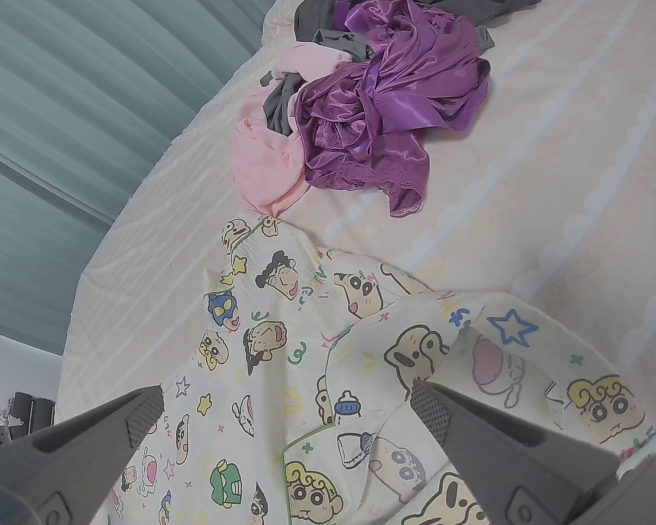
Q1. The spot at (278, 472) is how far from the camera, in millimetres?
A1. about 159 millimetres

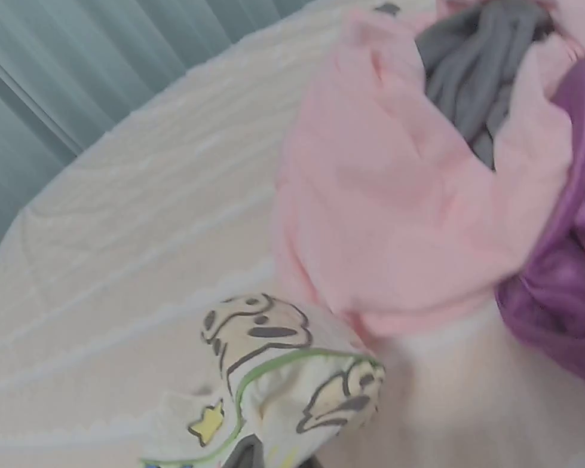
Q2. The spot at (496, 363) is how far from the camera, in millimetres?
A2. about 105 millimetres

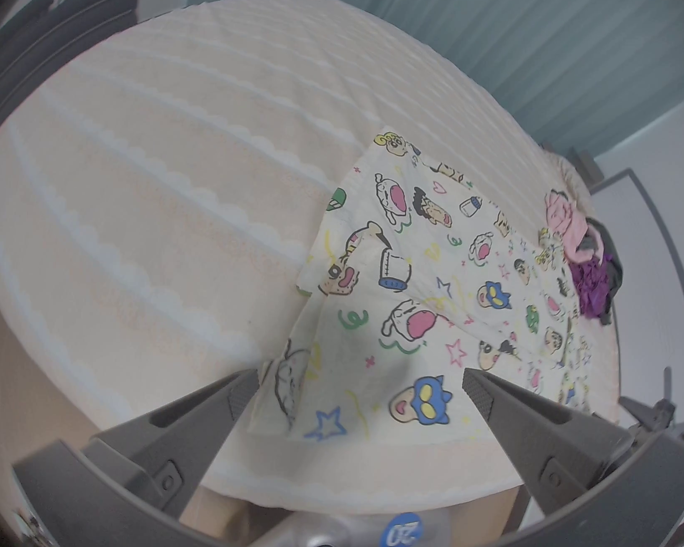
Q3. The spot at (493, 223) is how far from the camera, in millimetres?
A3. about 267 millimetres

